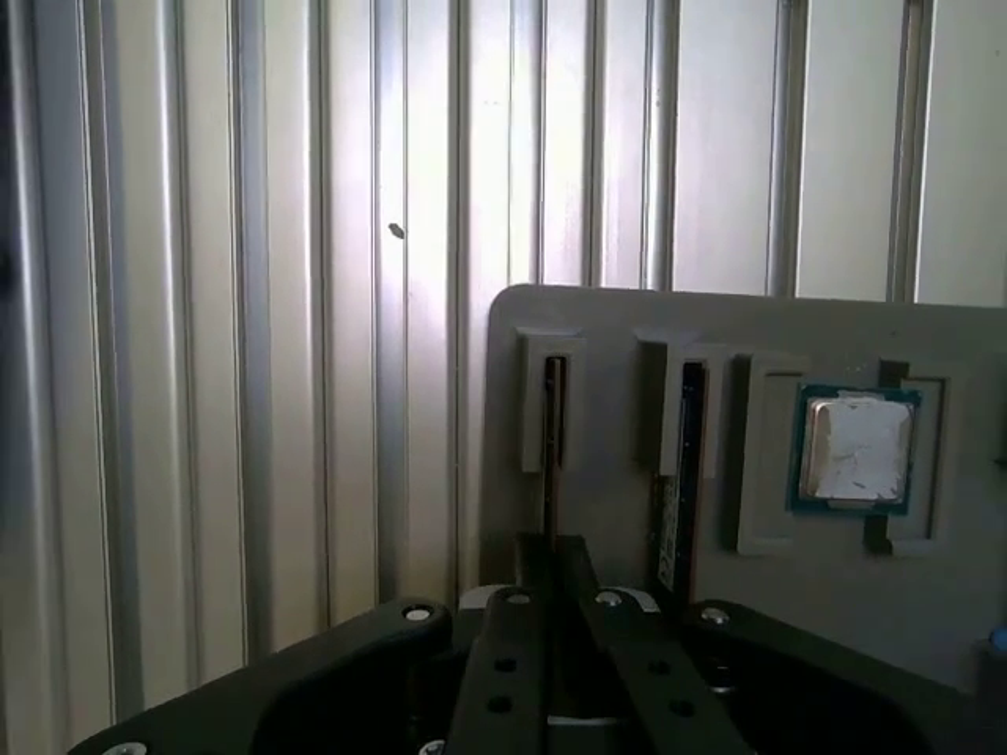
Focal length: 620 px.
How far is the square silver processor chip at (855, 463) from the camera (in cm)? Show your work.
Physical size ≈ 3.2 cm
Endpoints: (851, 503), (862, 394)
Size in pixels = √((862 − 851)² + (503 − 394)²) = 110 px
Distance = focal length × physical size / size in pixels = 620 × 3.2 / 110 = 18.0 cm
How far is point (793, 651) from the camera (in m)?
0.095
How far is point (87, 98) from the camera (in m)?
0.171
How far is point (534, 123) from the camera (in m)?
0.180
